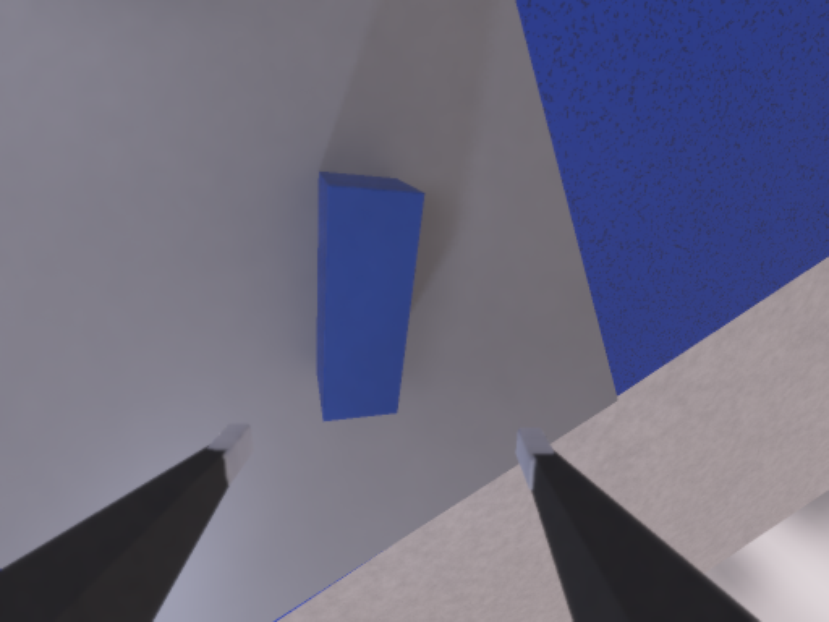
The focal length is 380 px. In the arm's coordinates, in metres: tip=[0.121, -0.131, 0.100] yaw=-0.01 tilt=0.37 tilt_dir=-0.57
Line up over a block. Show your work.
Block: at (363, 290)
Going straight down, the gripper lands at: (347, 322)
Offset right in the picture ≈ 0.009 m
Offset up in the picture ≈ 0.015 m
Picture right, in the arm's axes = (cos(yaw), sin(yaw)) = (cos(-0.01), sin(-0.01)) = (1.000, -0.010)
Picture up, in the arm's axes = (-sin(yaw), cos(yaw)) = (0.010, 1.000)
Move = offset right × picture right + offset up × picture up = 0.009 × (1.000, -0.010) + 0.015 × (0.010, 1.000) = (0.009, 0.015) m
New position = tip + move = (0.121, -0.131) + (0.009, 0.015) = (0.130, -0.116) m
Length of the move = √(0.009² + 0.015²) = 0.017 m
Already lined up (within 0.02 m)? 0.017 < 0.02, so yes
